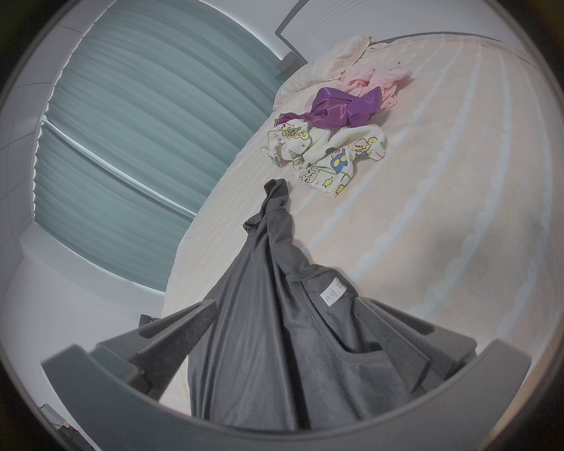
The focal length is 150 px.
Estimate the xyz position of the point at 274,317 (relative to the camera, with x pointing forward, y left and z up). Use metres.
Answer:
(0.198, 0.011, -0.131)

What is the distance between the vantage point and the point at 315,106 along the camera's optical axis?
0.818ft

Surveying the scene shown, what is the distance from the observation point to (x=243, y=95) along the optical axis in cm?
110.7

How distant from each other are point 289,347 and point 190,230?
1247mm

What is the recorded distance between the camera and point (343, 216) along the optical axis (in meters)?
0.20

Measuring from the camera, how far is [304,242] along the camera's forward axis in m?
0.24

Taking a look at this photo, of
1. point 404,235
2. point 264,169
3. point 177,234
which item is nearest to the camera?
point 404,235

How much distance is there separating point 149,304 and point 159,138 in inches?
87.24

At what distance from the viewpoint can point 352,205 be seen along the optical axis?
0.659 feet

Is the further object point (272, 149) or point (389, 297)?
point (272, 149)

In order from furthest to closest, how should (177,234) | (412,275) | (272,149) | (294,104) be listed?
(177,234) > (294,104) > (272,149) > (412,275)

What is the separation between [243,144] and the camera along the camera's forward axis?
1.35 meters

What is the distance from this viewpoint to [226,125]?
3.956ft

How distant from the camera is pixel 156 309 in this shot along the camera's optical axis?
5.503 ft

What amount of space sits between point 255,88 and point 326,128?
4.717ft

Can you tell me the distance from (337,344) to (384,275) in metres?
0.09

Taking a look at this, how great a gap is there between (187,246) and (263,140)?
2.691ft

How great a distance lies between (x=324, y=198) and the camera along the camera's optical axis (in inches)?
9.64

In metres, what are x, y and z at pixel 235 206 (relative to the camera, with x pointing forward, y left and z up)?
(0.539, 0.167, 0.070)

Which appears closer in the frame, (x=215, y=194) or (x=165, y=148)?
(x=215, y=194)

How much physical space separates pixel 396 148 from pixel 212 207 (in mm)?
876

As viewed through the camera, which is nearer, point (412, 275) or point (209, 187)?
point (412, 275)

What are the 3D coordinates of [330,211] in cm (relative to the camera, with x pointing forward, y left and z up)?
(22.5, -7.5, 2.2)
